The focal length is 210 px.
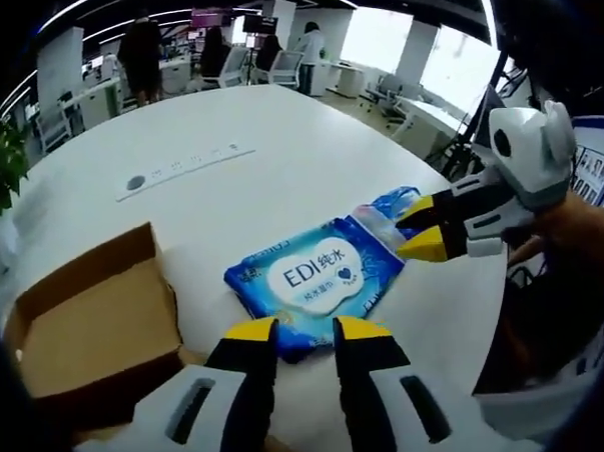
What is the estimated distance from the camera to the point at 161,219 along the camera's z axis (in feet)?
0.848

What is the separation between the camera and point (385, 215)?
0.259 meters

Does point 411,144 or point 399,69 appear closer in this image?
point 411,144

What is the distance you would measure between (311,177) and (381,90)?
4381mm

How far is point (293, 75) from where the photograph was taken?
2393 mm

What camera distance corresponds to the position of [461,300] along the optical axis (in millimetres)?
248

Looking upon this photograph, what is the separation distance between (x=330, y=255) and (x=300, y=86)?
347.2cm

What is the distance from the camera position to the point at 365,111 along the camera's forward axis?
136.94 inches

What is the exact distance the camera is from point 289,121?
545mm

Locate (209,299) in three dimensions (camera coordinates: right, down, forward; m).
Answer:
(-0.100, 0.079, 0.204)

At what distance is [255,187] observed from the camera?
13.12 inches

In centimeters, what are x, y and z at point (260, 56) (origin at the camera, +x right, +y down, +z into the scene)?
(-58.6, -233.6, 218.3)

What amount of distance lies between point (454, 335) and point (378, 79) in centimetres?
502.7

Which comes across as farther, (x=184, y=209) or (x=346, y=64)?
(x=346, y=64)

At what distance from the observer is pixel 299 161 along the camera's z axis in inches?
16.01

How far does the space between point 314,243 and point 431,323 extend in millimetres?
193
